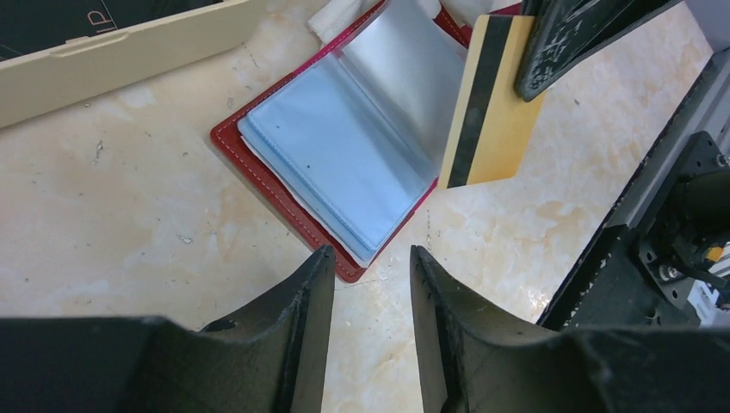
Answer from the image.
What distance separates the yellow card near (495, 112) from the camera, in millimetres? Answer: About 178 mm.
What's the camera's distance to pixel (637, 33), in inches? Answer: About 14.9 in.
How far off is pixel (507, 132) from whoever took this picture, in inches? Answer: About 7.3 in.
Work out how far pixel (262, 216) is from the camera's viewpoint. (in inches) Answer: About 7.2 in.
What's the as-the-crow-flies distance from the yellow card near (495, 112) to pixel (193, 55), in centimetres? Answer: About 14.2 cm.
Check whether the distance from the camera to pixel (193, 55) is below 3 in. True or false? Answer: False.
